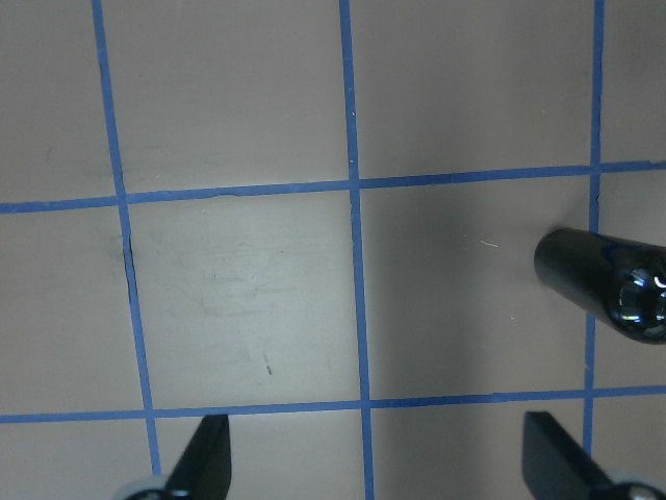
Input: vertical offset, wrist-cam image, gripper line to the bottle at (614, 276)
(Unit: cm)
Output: up by 1.9
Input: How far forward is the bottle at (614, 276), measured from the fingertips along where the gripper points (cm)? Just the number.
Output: 19.0
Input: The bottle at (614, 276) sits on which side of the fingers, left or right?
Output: right
